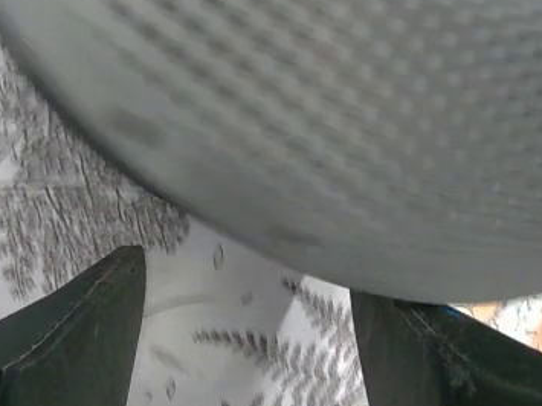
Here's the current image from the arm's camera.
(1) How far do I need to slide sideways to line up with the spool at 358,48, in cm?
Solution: Right: 1.8 cm
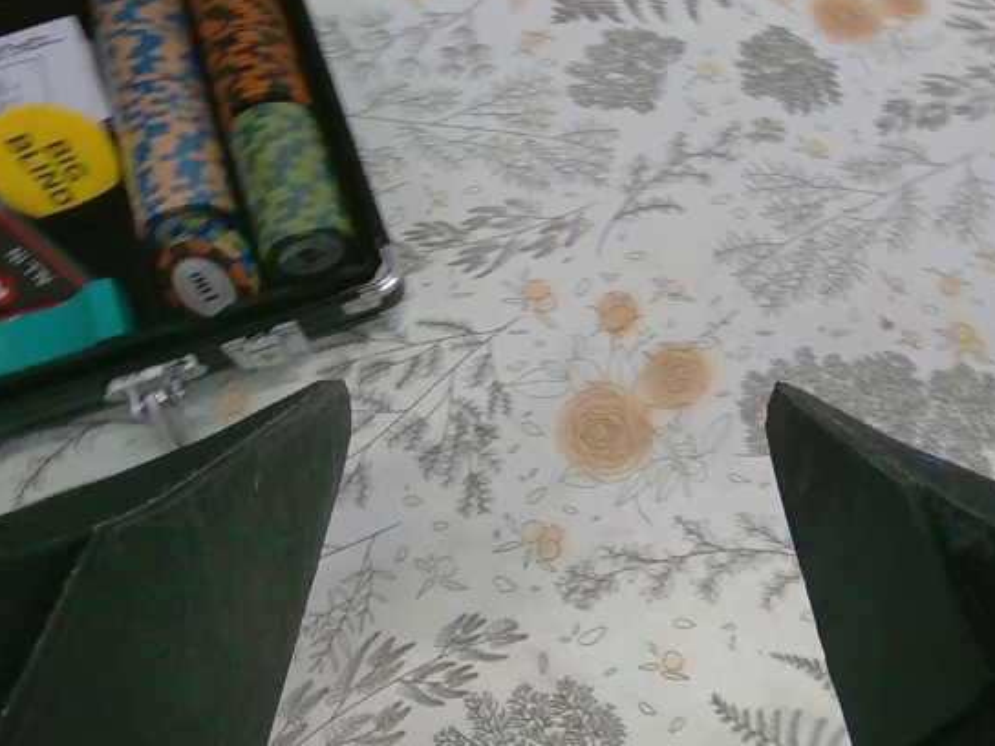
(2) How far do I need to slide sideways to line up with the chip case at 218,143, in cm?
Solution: Left: 15.0 cm
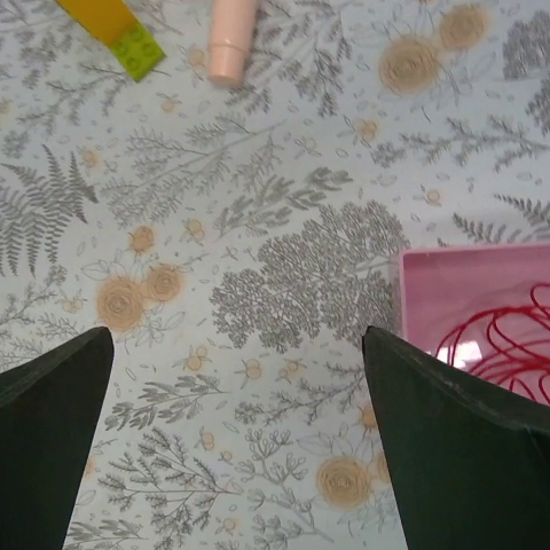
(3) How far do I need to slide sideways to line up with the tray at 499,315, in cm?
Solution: Right: 17.3 cm
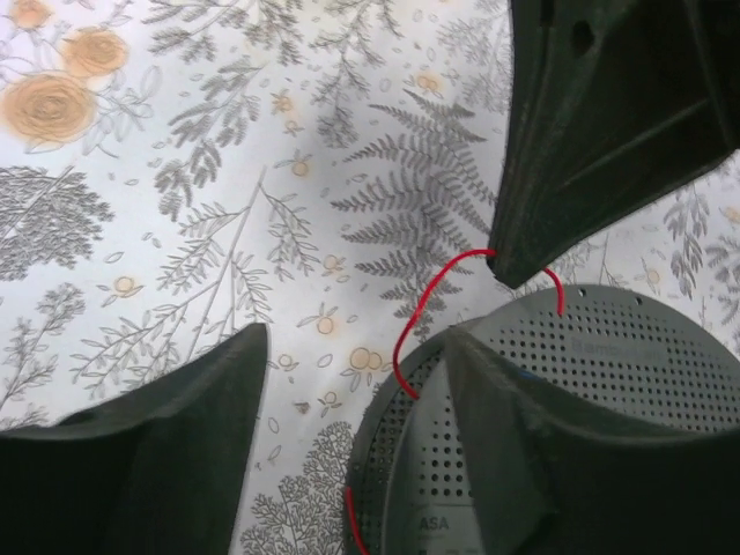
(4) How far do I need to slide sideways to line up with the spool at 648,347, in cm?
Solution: Right: 12.6 cm
